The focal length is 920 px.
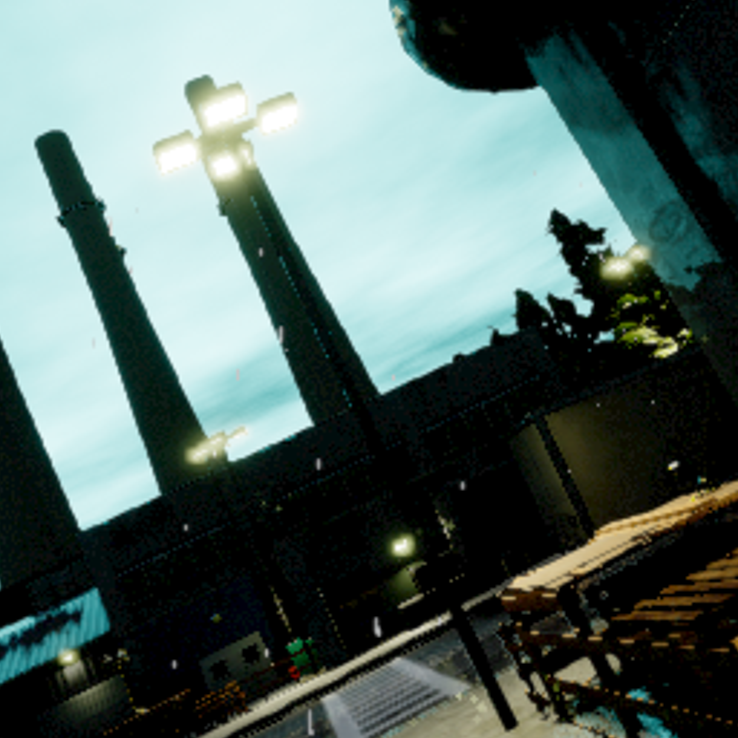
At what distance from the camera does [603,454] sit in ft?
62.4

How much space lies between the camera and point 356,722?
22554mm

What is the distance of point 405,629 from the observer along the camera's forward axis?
37009 millimetres

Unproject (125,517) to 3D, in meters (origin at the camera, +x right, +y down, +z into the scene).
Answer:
(-11.67, 6.79, 44.92)

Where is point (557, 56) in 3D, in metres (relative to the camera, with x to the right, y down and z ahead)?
(1.53, -2.57, 7.27)

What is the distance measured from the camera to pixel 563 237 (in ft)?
148

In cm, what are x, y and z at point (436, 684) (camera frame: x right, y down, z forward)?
(153, 704, 2203)

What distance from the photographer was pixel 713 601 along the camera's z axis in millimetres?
8079

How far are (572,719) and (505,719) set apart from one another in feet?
6.86

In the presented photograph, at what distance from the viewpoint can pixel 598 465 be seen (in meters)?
19.0

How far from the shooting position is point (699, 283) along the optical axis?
6888 mm

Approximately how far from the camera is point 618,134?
6.97 m

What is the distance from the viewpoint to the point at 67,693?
163 ft
